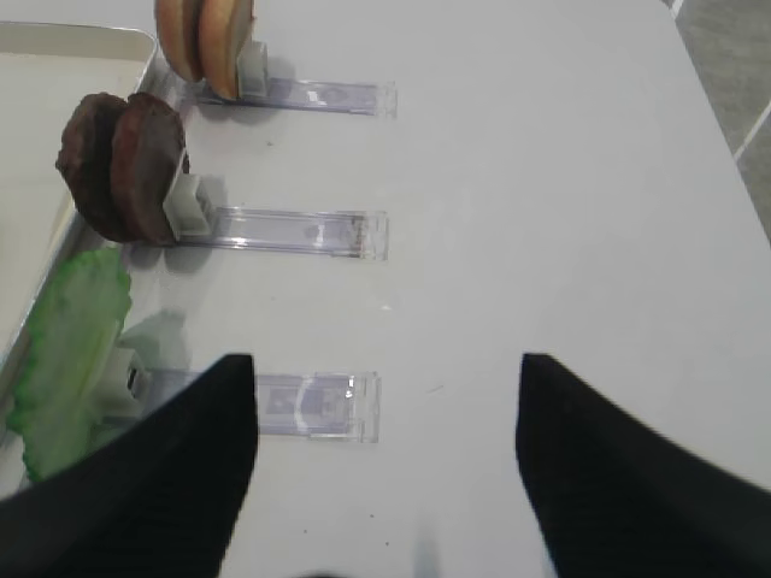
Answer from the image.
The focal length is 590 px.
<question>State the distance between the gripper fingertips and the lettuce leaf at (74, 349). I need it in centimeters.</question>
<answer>I estimate 19.9 cm.</answer>
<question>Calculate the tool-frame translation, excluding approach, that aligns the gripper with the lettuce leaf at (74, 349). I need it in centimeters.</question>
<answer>You'd move 13.9 cm to the left and 6.2 cm down.</answer>
